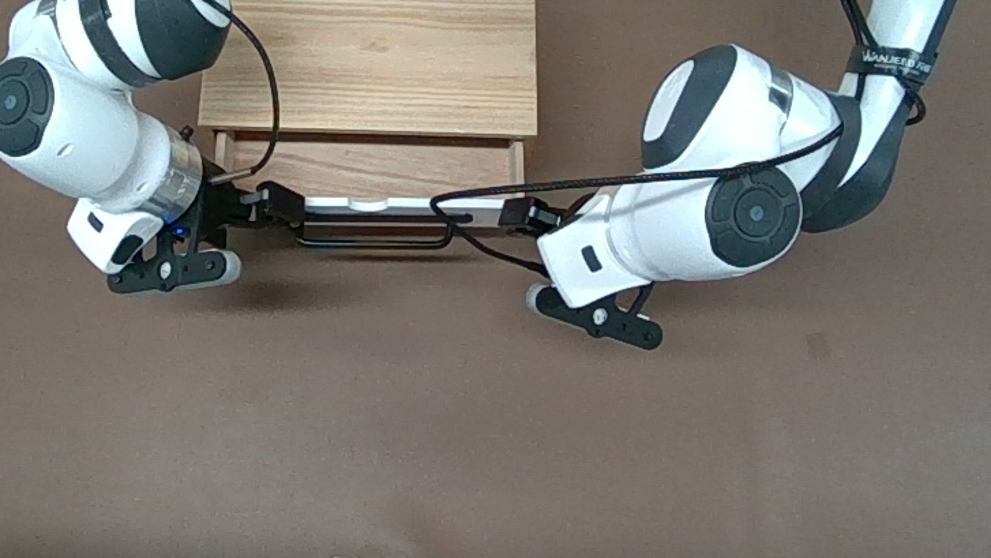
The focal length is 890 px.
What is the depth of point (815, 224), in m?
0.672
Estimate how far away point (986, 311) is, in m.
1.058
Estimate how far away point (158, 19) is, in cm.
65.3
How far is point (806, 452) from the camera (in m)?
1.006
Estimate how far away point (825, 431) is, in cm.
101.3
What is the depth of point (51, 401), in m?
1.027
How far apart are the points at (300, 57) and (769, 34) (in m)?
0.647
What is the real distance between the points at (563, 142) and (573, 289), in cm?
44.3
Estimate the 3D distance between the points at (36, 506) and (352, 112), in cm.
56.5
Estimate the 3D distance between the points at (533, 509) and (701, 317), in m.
0.300
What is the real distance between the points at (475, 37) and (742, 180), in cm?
41.3
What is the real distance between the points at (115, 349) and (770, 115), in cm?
76.7
